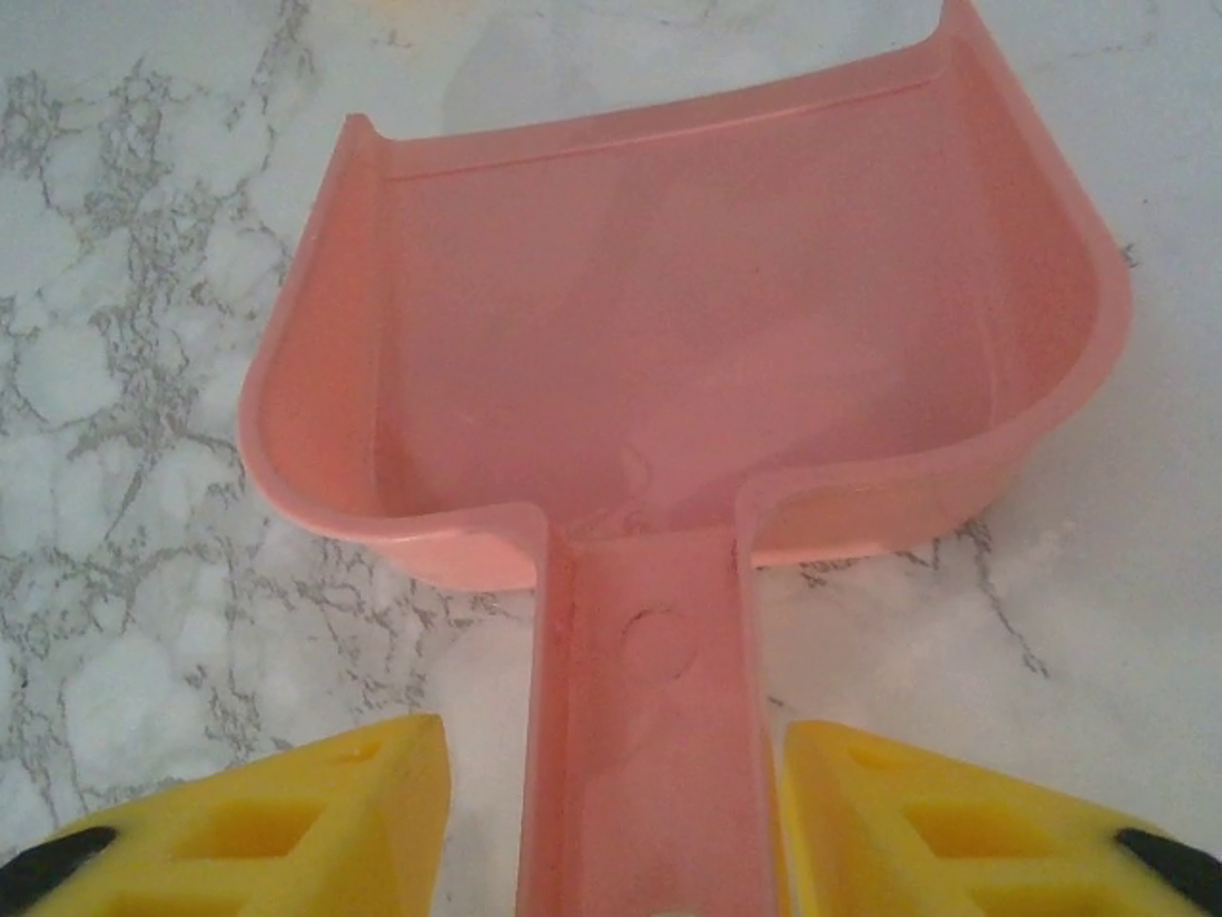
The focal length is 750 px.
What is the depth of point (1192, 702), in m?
0.102
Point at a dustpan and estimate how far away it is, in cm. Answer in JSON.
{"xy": [669, 344], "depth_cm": 14.4}
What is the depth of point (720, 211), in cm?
15.6
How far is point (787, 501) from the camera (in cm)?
9.3
